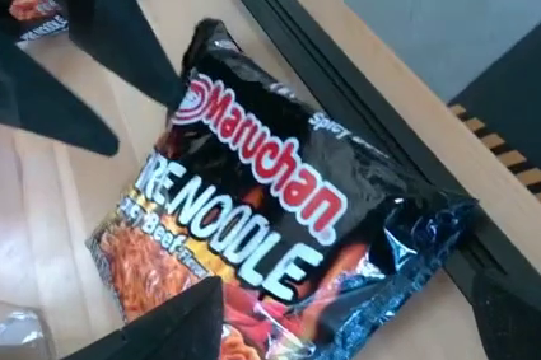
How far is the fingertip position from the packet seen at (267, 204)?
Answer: Around 40 mm.
